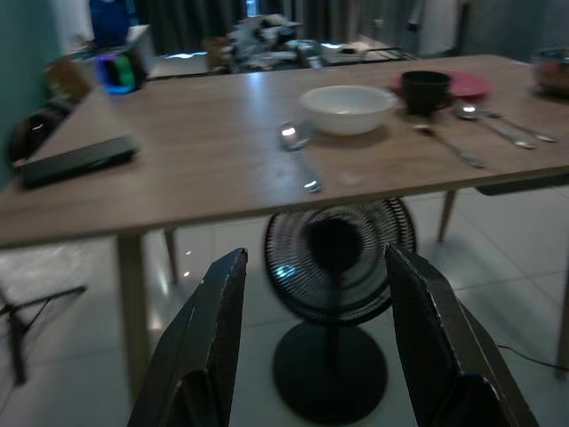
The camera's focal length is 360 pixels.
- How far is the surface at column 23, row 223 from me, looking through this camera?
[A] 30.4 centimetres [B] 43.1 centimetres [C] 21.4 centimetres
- B
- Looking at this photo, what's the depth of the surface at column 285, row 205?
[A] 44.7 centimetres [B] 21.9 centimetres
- A
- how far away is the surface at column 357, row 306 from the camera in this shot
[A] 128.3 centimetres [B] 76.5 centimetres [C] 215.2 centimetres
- B
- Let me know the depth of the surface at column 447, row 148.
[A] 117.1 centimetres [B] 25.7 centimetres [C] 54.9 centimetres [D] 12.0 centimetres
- C
